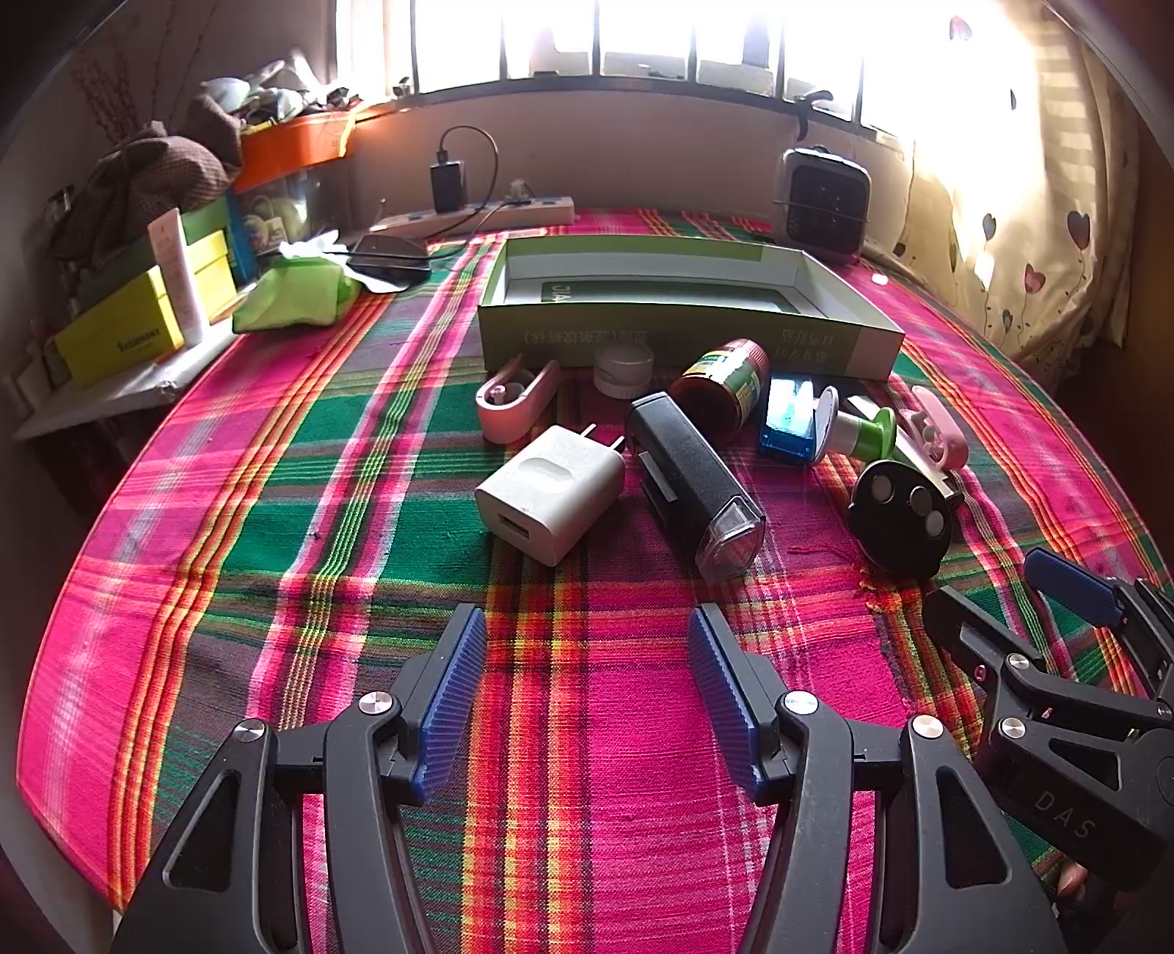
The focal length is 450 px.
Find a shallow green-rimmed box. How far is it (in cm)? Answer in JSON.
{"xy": [577, 312], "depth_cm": 19.5}
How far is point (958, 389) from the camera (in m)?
0.23
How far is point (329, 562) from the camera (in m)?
0.14
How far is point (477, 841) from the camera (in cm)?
8.2
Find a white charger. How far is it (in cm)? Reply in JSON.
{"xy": [544, 498], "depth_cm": 13.2}
